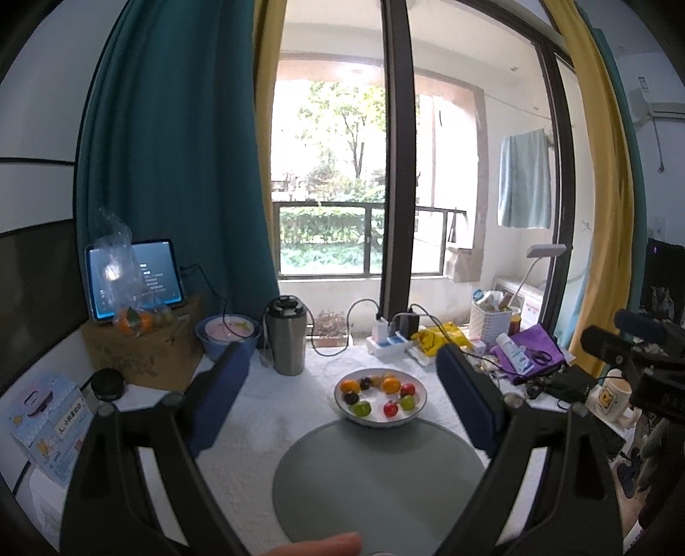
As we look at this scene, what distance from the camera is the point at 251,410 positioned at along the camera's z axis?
0.429 meters

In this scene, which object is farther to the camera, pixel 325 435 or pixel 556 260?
pixel 556 260

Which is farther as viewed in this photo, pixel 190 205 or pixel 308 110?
pixel 308 110

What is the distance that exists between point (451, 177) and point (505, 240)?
31.36 inches

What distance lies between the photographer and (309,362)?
2.017 ft

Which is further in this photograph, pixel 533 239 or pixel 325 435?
pixel 533 239

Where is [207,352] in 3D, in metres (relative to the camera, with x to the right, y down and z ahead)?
(-0.307, 0.179, 0.539)

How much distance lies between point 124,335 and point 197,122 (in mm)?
504

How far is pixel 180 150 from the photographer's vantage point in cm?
50.3

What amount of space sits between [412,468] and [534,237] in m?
1.966

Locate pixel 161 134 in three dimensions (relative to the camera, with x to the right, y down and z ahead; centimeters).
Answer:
(-43.6, -34.8, 46.2)

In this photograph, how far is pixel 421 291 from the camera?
7.480 ft

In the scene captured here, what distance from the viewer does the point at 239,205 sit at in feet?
1.647

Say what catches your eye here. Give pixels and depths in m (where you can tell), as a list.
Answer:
- green apple [360,409]: 0.417 m
- cardboard box [141,355]: 0.394 m
- blue bowl [228,336]
- steel flask [287,338]: 0.526 m
- white bowl [381,421]: 0.409 m
- round grey mat [376,479]: 0.292 m

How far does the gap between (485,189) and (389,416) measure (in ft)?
7.356

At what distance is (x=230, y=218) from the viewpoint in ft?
1.744

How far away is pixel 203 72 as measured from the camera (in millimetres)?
423

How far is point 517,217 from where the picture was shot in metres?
1.514
